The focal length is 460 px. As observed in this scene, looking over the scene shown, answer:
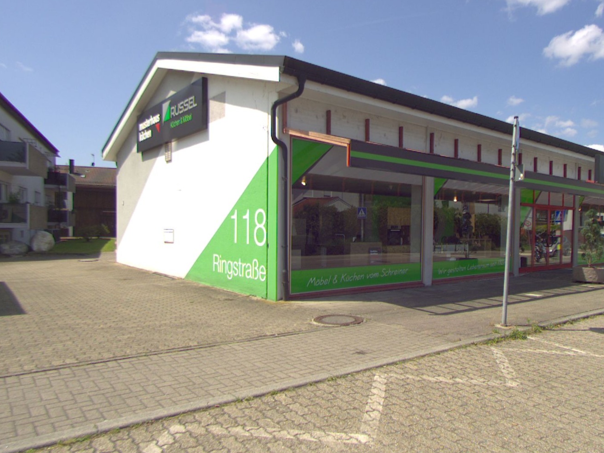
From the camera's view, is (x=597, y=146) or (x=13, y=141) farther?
(x=13, y=141)

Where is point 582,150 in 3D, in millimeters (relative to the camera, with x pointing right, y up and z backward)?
(9906, 2595, -15406)

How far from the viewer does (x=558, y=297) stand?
9.09 meters

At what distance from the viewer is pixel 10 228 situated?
86.4 ft

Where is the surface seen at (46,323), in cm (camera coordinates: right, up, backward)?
(-349, -128, -654)

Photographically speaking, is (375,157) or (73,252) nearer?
(375,157)

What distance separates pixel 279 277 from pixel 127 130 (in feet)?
35.9

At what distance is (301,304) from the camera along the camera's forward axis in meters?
8.33

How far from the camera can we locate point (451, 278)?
12.2m

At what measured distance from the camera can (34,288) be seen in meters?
11.0

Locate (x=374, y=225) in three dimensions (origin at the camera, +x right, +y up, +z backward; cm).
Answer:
(221, 3, -1372)

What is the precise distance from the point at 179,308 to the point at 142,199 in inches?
341

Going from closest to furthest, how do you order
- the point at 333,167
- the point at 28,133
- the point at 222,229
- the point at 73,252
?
1. the point at 333,167
2. the point at 222,229
3. the point at 73,252
4. the point at 28,133

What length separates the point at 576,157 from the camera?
53.4 feet

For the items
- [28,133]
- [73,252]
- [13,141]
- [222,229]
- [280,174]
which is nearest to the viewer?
[280,174]

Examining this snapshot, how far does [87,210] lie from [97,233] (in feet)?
27.2

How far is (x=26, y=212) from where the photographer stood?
74.2ft

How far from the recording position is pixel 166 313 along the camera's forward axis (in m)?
7.39

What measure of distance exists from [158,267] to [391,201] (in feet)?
24.8

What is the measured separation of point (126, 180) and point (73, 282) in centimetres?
617

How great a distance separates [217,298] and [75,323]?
10.4 ft

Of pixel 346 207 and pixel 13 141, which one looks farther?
pixel 13 141

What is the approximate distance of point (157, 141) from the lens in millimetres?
14059
